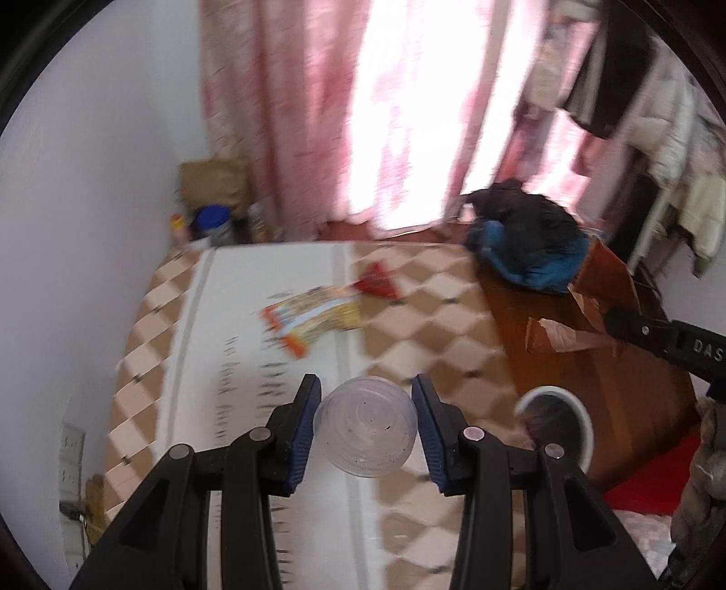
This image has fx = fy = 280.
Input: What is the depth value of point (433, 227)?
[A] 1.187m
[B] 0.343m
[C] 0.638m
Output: [A]
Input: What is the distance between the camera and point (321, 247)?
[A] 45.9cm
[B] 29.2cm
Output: [A]
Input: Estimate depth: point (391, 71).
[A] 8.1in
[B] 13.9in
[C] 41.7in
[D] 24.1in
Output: [D]
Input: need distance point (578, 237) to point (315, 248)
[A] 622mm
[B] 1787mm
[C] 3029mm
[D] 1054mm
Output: [D]
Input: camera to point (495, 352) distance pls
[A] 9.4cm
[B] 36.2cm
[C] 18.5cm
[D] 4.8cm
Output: [B]
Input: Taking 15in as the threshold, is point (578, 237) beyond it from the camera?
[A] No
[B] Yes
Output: [B]
